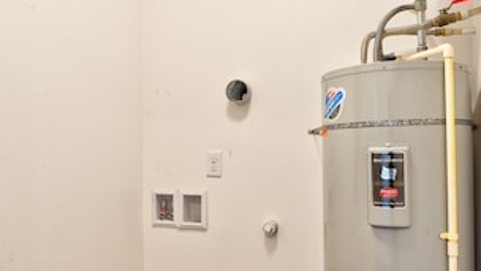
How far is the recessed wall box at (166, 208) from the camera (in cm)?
206.2
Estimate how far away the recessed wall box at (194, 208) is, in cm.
200.9
